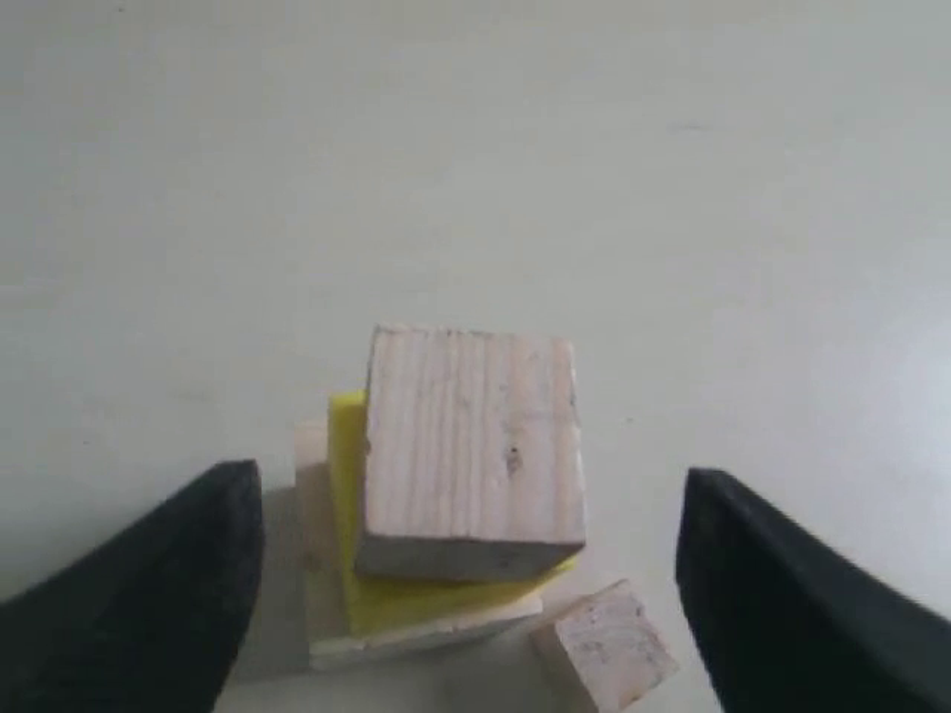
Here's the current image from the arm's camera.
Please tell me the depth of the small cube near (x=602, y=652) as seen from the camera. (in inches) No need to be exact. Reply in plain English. From the viewpoint of this photo, the small cube near (x=602, y=652) is 12in away.
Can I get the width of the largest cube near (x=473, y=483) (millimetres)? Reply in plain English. The physical width of the largest cube near (x=473, y=483) comes out to 49mm.
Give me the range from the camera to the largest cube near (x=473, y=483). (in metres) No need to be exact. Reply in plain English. The distance between the lens and the largest cube near (x=473, y=483) is 0.16m.
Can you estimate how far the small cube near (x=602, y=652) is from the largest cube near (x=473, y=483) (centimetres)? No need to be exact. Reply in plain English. The vector from the largest cube near (x=473, y=483) to the small cube near (x=602, y=652) has a length of 17cm.
